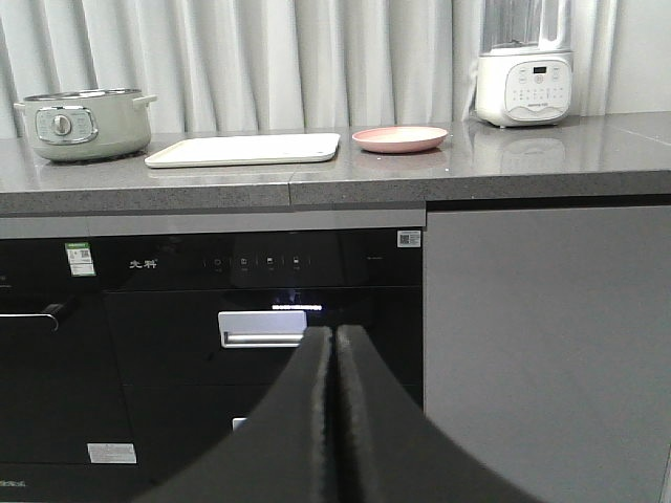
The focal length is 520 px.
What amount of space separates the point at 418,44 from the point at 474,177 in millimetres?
690

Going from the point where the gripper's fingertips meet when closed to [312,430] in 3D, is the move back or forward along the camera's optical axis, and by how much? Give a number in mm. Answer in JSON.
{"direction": "back", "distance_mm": 45}

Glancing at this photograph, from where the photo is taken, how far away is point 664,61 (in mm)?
1343

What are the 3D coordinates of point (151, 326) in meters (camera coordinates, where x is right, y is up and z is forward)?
(-0.348, -0.173, 0.989)

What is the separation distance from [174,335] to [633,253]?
2.714ft

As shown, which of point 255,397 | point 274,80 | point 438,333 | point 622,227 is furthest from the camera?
point 274,80

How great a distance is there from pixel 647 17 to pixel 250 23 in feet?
3.33

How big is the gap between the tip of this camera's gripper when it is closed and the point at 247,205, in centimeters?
77.3

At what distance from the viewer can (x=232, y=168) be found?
3.235 feet

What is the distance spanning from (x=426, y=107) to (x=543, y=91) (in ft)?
1.08

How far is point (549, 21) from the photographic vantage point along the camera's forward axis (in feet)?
3.91

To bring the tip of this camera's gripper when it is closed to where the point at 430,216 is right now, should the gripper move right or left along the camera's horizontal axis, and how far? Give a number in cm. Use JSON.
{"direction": "right", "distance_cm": 16.0}

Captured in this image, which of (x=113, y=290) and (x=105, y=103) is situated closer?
(x=113, y=290)

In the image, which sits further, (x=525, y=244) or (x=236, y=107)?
(x=236, y=107)

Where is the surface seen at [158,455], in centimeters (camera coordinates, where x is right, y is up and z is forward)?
(-37.0, -46.2, 109.7)

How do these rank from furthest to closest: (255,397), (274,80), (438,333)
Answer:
(274,80) → (255,397) → (438,333)

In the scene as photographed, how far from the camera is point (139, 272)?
951 mm

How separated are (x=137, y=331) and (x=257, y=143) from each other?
1.634 ft

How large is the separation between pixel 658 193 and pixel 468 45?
28.31 inches

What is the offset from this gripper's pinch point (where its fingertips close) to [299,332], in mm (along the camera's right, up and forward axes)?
(-67, -153, 853)

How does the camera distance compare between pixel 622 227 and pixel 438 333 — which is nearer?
pixel 622 227

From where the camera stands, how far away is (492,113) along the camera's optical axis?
1.25 meters

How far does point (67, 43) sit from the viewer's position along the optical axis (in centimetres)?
144.6

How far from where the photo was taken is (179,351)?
1.00m

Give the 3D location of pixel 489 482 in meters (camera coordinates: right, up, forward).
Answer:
(0.018, -0.030, 0.063)

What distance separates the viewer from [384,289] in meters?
0.93

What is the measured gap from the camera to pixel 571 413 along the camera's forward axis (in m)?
0.98
